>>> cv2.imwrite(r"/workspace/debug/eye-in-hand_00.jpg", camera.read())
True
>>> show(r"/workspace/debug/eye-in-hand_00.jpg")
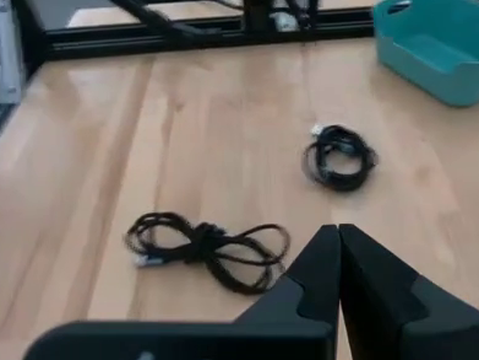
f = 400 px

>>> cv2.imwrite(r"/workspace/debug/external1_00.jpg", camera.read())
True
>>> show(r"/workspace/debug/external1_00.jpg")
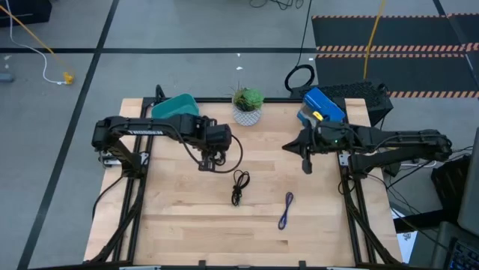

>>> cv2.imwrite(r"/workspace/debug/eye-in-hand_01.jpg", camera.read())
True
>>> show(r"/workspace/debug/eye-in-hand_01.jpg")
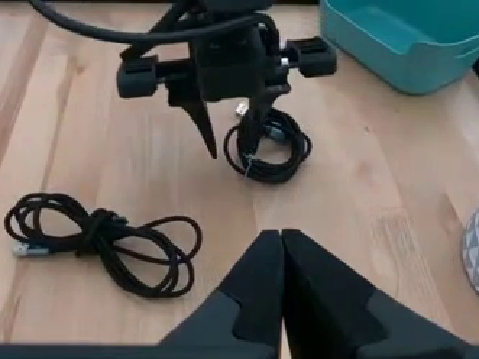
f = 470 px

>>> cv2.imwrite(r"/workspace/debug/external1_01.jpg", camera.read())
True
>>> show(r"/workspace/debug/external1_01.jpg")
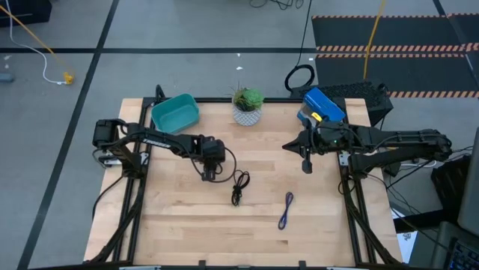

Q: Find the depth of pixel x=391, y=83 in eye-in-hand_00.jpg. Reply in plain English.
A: The photo places pixel x=391, y=83 in eye-in-hand_00.jpg at a depth of 53cm.
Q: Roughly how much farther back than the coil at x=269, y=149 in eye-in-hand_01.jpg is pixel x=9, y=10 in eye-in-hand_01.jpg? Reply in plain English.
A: Measured from the camera, pixel x=9, y=10 in eye-in-hand_01.jpg sits behind the coil at x=269, y=149 in eye-in-hand_01.jpg by 13cm.
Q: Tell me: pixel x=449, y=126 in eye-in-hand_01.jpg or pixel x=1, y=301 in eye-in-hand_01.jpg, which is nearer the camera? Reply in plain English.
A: Between pixel x=1, y=301 in eye-in-hand_01.jpg and pixel x=449, y=126 in eye-in-hand_01.jpg, the nearer to the camera turns out to be pixel x=1, y=301 in eye-in-hand_01.jpg.
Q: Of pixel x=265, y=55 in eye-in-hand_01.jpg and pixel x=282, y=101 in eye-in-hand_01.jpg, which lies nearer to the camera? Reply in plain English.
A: The nearer to the camera, of pixel x=265, y=55 in eye-in-hand_01.jpg and pixel x=282, y=101 in eye-in-hand_01.jpg, is pixel x=265, y=55 in eye-in-hand_01.jpg.
